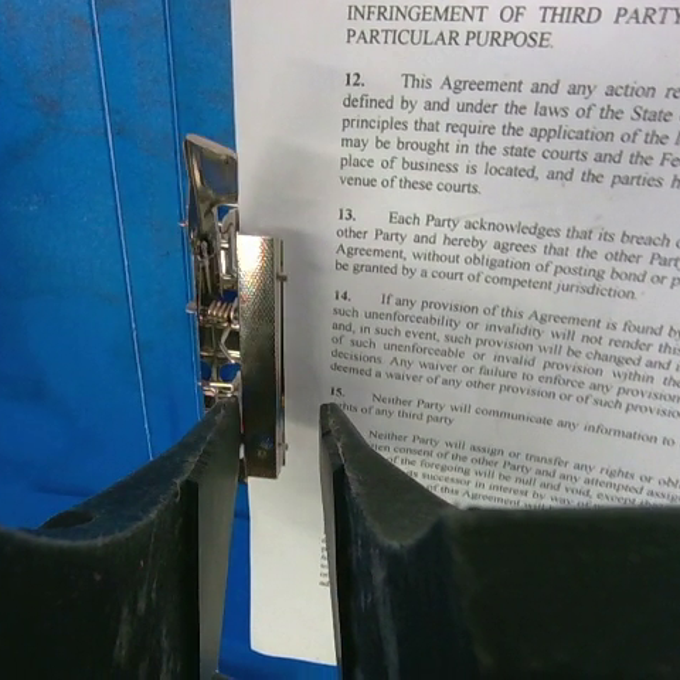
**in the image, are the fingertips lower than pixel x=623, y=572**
no

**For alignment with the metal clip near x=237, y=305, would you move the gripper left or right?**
left

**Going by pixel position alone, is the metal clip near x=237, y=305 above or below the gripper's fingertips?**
above

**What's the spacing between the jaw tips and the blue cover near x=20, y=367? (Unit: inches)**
3.7

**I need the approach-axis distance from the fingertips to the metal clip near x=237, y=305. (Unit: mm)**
23

